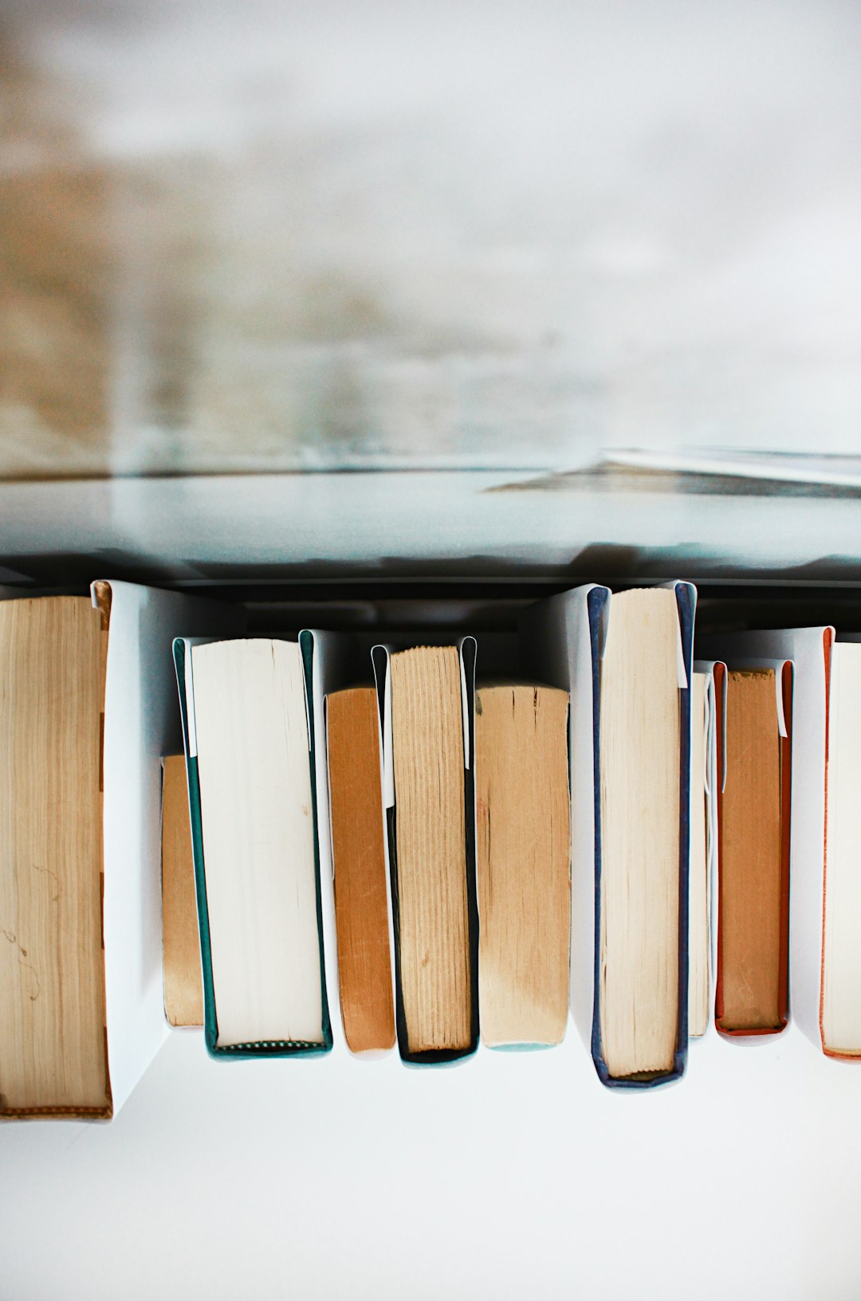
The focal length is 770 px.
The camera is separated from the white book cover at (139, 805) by 25.0 centimetres.
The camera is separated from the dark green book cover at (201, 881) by 23.8 centimetres.
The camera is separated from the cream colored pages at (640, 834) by 23.2 centimetres.
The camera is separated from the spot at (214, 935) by 24.1 centimetres.
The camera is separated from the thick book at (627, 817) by 23.1 centimetres.
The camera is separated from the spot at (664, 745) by 23.1 centimetres.
